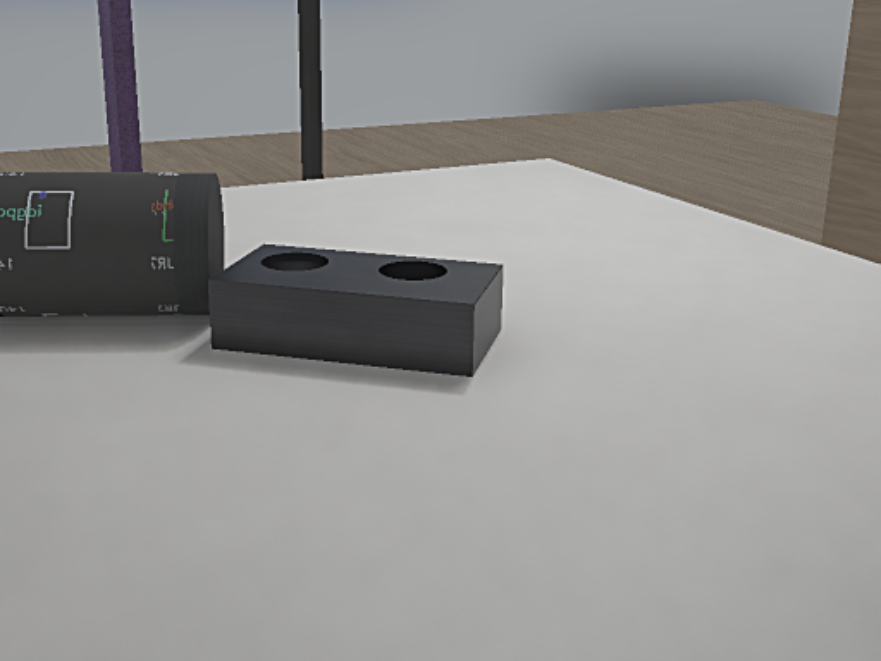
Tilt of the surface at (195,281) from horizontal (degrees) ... 75
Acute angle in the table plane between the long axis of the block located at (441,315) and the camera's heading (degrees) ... 76
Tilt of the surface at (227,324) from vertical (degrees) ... 0
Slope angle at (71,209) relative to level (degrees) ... 47
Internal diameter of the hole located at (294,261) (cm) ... 3
